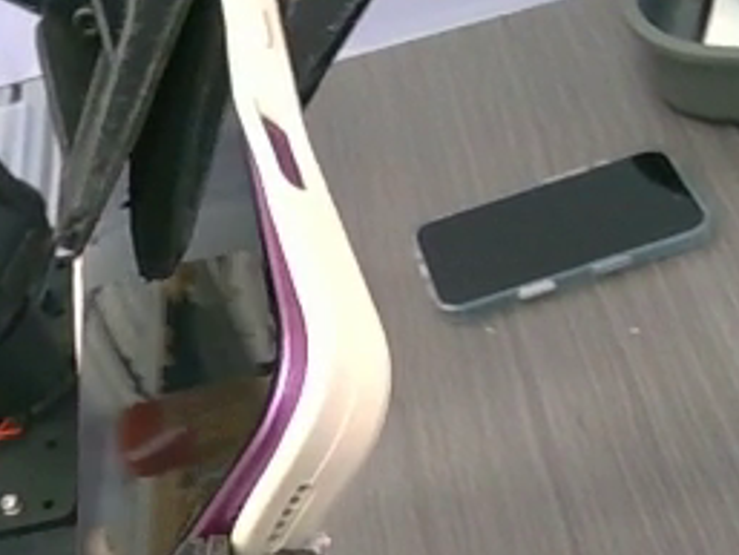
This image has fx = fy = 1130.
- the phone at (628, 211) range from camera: 61 cm
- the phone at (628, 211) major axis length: 15 cm
